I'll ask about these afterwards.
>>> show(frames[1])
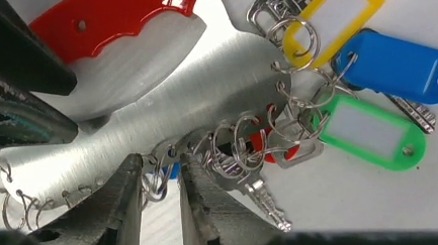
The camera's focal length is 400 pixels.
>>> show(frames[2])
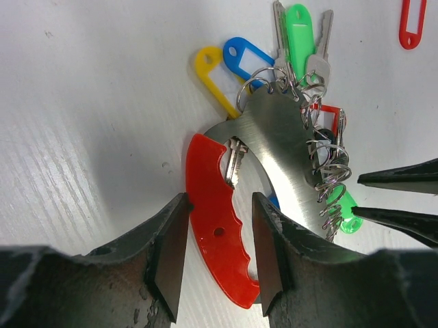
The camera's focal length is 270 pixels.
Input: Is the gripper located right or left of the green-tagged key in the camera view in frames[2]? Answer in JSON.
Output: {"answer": "left"}
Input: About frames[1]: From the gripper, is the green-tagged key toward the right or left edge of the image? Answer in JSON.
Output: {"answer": "right"}
